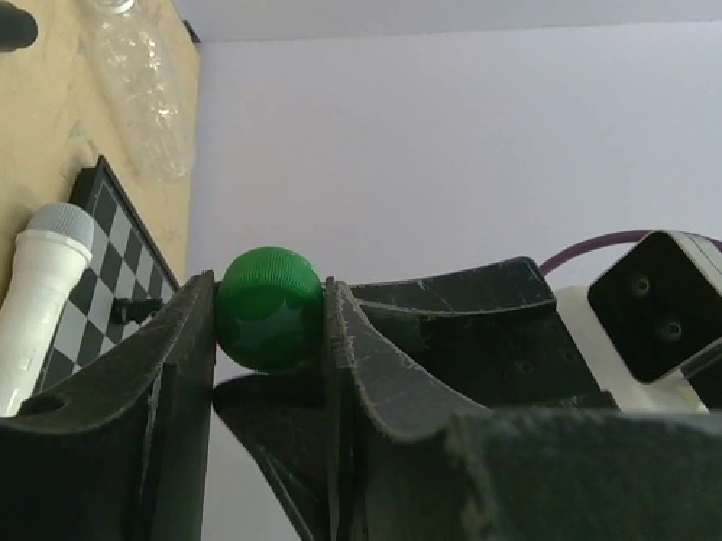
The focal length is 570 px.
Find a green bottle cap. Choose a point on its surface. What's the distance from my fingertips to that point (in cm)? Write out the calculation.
Where the fingertips would meet: at (267, 291), depth ≈ 14.8 cm
Green bottle cap: at (268, 298), depth ≈ 13.1 cm
Ahead = object depth - fingertip depth = 13.1 - 14.8 = -1.7 cm
Right of the fingertips ≈ 0.1 cm
Down from the fingertips ≈ -0.1 cm
Straight-line distance = √(ahead² + right² + down²) = √((-1.7)² + 0.1² + (-0.1)²) = 1.7 cm
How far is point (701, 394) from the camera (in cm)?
17.8
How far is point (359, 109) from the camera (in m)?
0.83
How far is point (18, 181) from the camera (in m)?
0.38
